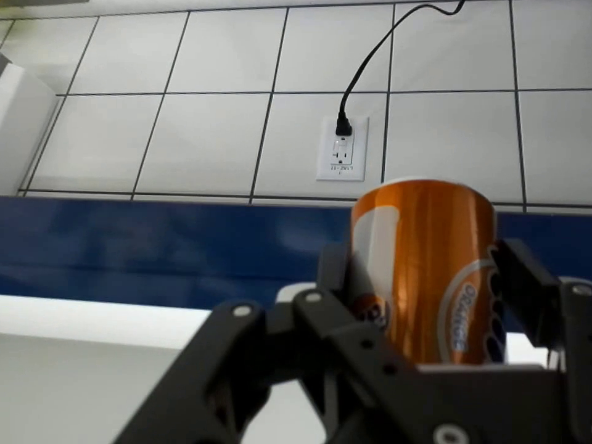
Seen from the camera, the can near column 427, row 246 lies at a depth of 6 in.
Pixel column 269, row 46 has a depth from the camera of 33 in.
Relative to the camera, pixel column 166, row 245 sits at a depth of 12 in.
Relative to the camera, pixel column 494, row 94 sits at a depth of 28 in.
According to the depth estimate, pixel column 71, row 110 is 34 in from the camera.
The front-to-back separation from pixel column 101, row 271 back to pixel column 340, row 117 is 16 in.
